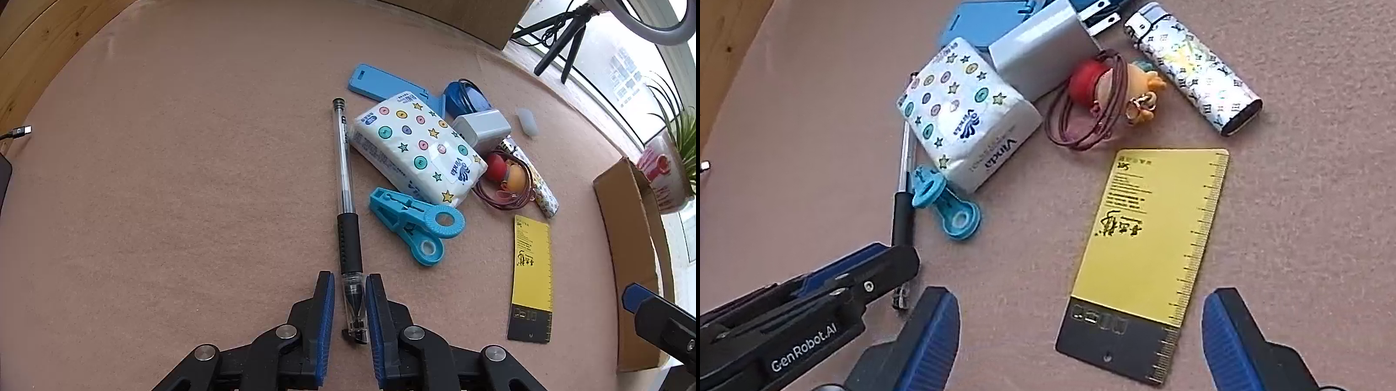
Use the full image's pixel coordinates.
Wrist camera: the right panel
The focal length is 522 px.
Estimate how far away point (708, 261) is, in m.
0.371
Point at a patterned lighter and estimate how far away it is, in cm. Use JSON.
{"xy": [1194, 73], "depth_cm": 22.0}
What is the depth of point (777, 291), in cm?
22.6
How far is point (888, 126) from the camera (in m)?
0.317
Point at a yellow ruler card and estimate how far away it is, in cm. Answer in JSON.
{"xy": [1148, 257], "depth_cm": 20.5}
